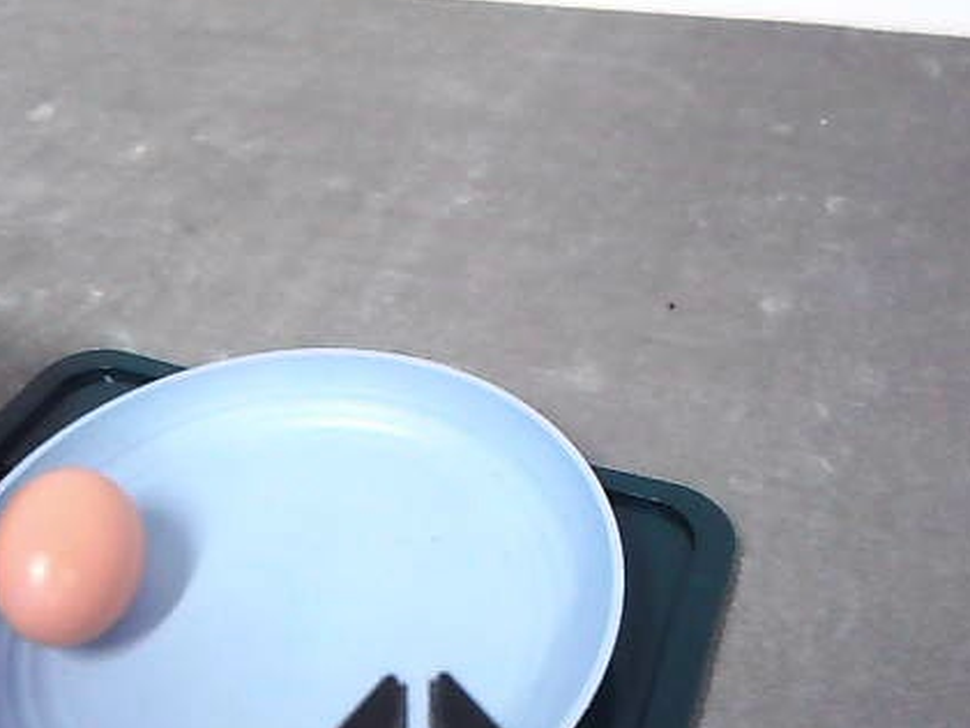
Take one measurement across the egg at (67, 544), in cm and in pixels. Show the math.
Actual span ~ 5.1 cm
Edge pixels: (67, 468), (67, 646)
Apparent span = 646 - 468 = 178 px
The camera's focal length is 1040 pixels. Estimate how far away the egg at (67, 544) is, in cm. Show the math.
Distance from the camera = focal length * actual span / apparent span = 1040 * 5.1 / 178 = 29.8 cm
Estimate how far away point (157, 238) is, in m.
0.49
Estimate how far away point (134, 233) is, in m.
0.49
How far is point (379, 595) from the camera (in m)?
0.32
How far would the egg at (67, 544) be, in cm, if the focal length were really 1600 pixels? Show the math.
Distance from the camera = focal length * actual span / apparent span = 1600 * 5.1 / 178 = 45.8 cm
